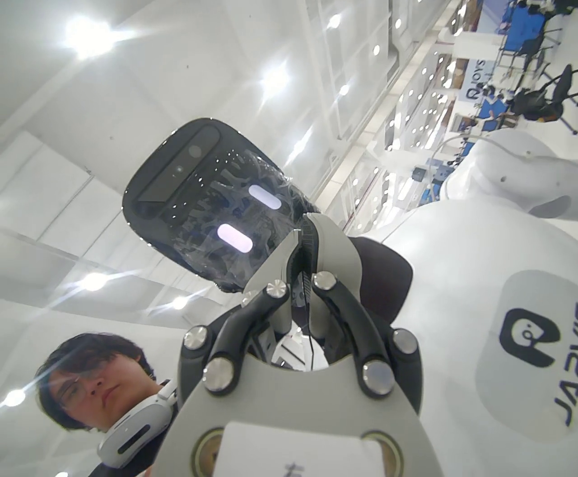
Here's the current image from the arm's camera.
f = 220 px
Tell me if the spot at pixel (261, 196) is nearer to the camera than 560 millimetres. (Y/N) Y
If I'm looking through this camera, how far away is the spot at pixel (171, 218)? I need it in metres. The spot at pixel (171, 218) sits about 0.210 metres away.
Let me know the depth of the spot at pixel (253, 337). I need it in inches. Approximately 2.9 inches.
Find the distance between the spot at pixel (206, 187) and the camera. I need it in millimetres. It's about 215 millimetres away.
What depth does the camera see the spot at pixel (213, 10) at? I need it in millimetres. 2473 millimetres, roughly.
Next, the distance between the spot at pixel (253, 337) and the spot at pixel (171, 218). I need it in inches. Approximately 7.0 inches.
